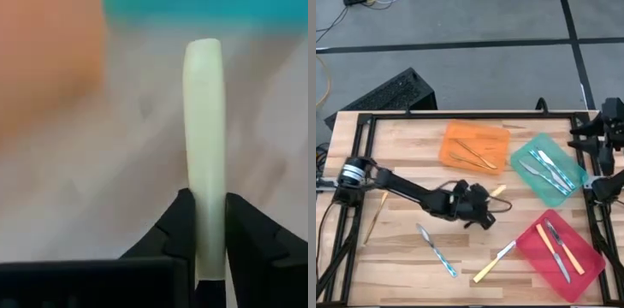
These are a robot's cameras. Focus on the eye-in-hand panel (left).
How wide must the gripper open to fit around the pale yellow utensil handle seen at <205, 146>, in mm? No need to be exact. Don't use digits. thirteen millimetres
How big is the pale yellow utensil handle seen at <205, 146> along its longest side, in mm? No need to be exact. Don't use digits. eighty-five millimetres
